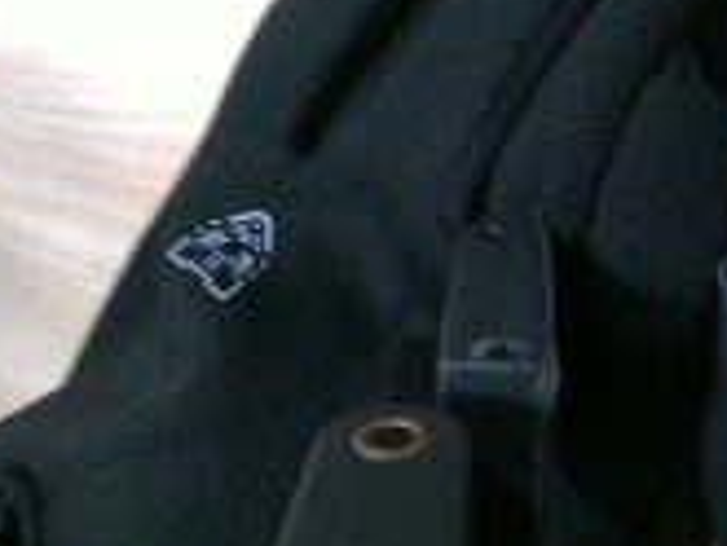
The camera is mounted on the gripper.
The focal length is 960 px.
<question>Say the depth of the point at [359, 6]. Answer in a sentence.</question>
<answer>The point at [359, 6] is at a depth of 12.1 centimetres.</answer>
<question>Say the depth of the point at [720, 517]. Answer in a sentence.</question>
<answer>The point at [720, 517] is at a depth of 8.3 centimetres.</answer>
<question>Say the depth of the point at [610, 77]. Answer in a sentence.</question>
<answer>The point at [610, 77] is at a depth of 9.3 centimetres.</answer>
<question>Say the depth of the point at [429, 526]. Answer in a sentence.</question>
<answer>The point at [429, 526] is at a depth of 6.3 centimetres.</answer>
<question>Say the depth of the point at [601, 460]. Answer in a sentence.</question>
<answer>The point at [601, 460] is at a depth of 9.0 centimetres.</answer>
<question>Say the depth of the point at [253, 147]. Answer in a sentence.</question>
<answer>The point at [253, 147] is at a depth of 13.3 centimetres.</answer>
